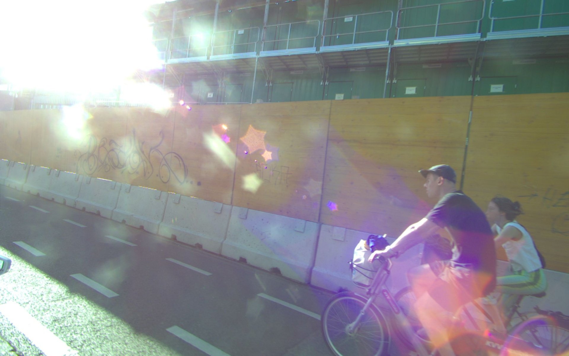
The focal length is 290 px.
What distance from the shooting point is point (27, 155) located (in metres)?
11.2

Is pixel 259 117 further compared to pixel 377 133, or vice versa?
pixel 259 117

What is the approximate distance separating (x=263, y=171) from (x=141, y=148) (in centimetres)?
401

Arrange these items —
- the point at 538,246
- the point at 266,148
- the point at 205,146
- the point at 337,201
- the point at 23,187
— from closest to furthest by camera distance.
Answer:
1. the point at 538,246
2. the point at 337,201
3. the point at 266,148
4. the point at 205,146
5. the point at 23,187

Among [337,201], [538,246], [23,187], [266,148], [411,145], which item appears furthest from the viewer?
[23,187]

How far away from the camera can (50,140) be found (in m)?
10.3

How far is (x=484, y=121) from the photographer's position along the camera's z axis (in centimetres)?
384

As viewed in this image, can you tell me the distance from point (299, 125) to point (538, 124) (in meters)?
3.27

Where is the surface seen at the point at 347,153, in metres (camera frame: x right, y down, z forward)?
(1.00, -0.50, 4.75)

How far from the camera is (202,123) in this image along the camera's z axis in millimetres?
6499

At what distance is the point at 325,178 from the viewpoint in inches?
195

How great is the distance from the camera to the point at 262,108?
5.69m

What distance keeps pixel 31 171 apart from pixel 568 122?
1487 centimetres

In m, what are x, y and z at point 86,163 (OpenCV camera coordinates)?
(-6.08, -0.68, 8.93)

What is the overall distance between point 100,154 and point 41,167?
13.2ft

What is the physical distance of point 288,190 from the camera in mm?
5324

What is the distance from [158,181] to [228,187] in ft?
7.44

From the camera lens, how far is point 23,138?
11.4m

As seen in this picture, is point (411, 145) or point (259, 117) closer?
point (411, 145)

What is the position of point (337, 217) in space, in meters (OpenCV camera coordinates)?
(0.86, 0.49, 4.84)

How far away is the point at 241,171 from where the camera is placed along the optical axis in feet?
19.4

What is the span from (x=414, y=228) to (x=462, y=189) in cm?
209

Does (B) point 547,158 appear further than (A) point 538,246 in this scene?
Yes
